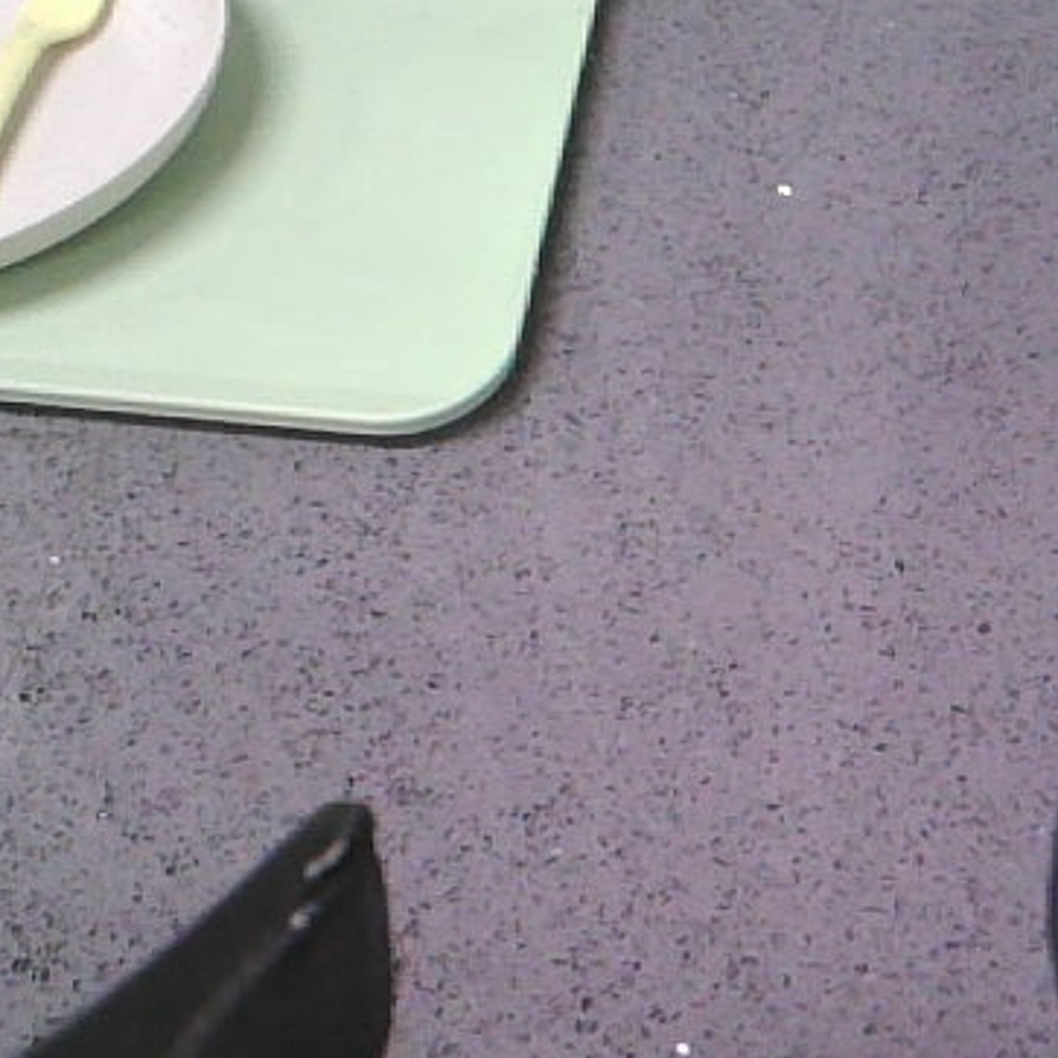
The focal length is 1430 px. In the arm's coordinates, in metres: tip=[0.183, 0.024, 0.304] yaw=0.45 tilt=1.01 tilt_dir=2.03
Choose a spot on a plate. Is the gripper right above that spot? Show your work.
Plate: pixel (115, 103)
Where the gripper would land: below the image
Offset right in the image ~ -0.198 m
Offset up in the image ~ 0.339 m
Image right, in the arm's axes = (cos(yaw), sin(yaw)) = (cos(0.45), sin(0.45)) = (0.900, 0.435)
Image up, in the arm's axes = (-sin(yaw), cos(yaw)) = (-0.435, 0.900)
Move = offset right * image right + offset up * image up = -0.198 * (0.900, 0.435) + 0.339 * (-0.435, 0.900) = (-0.326, 0.219) m
Target = tip + move = (0.183, 0.024) + (-0.326, 0.219) = (-0.143, 0.243) m
Distance to move = sqrt((-0.326)**2 + 0.219**2) = 0.393 m
Lined up (within 0.02 m)? 0.393 >= 0.02, so no
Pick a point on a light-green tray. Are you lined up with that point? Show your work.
Light-green tray: pixel (322, 272)
Where the gripper would land: below the image
Offset right in the image ~ -0.121 m
Offset up in the image ~ 0.264 m
Image right, in the arm's axes = (cos(yaw), sin(yaw)) = (cos(0.45), sin(0.45)) = (0.900, 0.435)
Image up, in the arm's axes = (-sin(yaw), cos(yaw)) = (-0.435, 0.900)
Move = offset right * image right + offset up * image up = -0.121 * (0.900, 0.435) + 0.264 * (-0.435, 0.900) = (-0.224, 0.185) m
Target = tip + move = (0.183, 0.024) + (-0.224, 0.185) = (-0.041, 0.209) m
Distance to move = sqrt((-0.224)**2 + 0.185**2) = 0.291 m
Lined up (within 0.02 m)? 0.291 >= 0.02, so no
